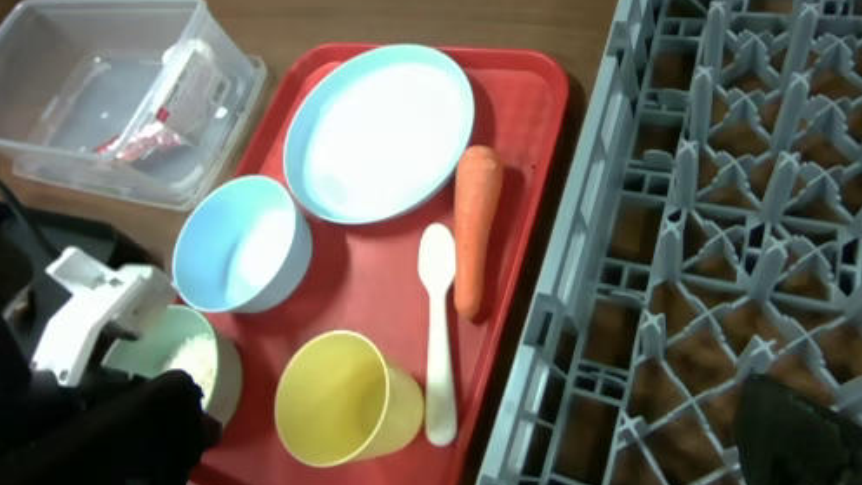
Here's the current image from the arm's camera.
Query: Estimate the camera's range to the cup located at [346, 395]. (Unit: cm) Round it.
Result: ~37 centimeters
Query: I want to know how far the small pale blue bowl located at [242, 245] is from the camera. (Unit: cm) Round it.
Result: ~51 centimeters
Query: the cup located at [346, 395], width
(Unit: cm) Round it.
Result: ~8 centimeters
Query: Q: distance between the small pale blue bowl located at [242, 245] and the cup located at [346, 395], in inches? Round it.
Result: ~8 inches
